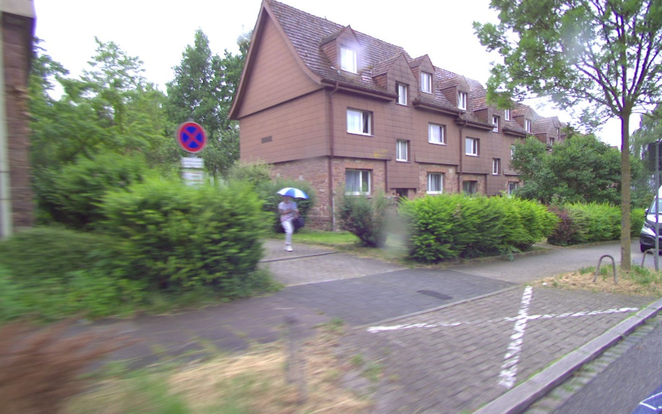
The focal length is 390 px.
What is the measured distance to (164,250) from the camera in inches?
214

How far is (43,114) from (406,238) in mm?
11985

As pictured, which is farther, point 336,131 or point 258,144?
point 258,144

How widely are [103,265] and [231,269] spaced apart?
5.85 ft

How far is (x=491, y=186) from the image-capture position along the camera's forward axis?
25.1m

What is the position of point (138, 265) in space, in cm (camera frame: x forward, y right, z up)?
(549, -270, -79)

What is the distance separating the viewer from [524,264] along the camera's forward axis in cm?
980

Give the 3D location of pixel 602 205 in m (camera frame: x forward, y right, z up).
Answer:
(17.41, 12.52, 0.09)

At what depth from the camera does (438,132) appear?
22.2 m

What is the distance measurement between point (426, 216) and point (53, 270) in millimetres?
7069

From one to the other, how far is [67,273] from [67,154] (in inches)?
400

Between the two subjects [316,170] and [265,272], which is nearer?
[265,272]

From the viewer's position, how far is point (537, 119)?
3498 centimetres

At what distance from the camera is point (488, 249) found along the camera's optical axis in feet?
36.2

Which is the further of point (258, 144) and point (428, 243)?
point (258, 144)

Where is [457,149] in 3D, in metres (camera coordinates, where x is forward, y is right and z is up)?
(22.52, 7.46, 3.28)

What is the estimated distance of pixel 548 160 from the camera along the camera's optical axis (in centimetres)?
2015

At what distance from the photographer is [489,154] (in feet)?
81.6

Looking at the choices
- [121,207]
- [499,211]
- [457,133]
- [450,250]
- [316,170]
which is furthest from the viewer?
[457,133]

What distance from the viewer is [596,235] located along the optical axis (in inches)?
642

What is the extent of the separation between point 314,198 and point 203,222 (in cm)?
963

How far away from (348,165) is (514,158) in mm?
11205

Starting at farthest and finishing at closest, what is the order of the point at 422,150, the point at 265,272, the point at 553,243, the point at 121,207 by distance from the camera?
the point at 422,150, the point at 553,243, the point at 265,272, the point at 121,207
